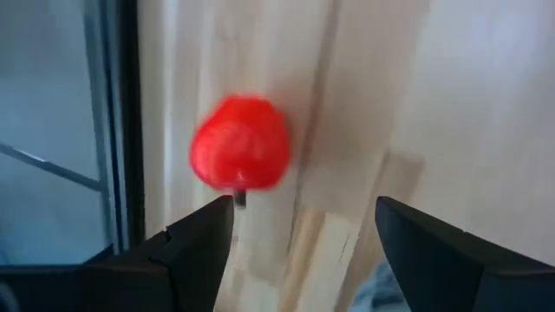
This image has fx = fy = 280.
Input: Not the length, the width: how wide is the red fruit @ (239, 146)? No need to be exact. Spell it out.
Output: Fifty-four millimetres.
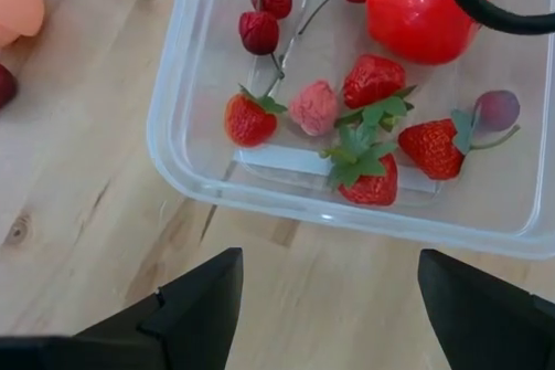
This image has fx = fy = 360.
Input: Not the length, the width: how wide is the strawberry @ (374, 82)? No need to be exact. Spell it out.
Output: Thirty-one millimetres.
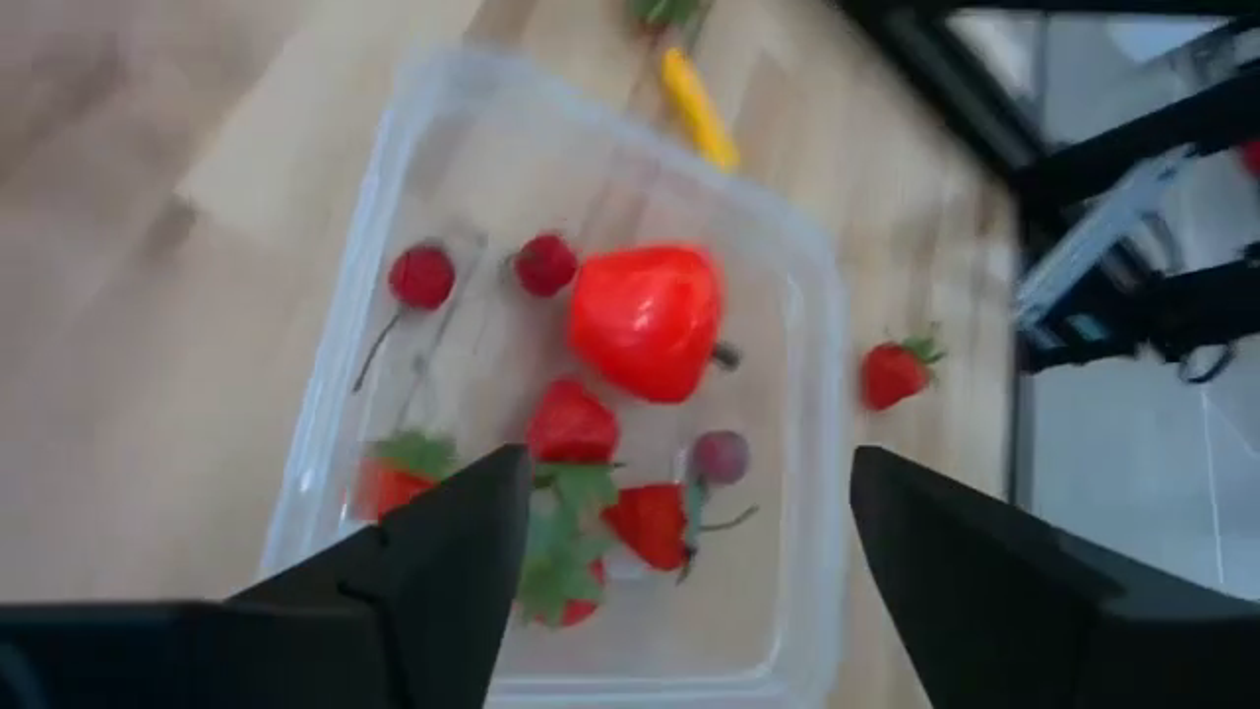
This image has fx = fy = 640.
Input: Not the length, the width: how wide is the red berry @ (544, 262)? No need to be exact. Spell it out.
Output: Twenty-one millimetres.
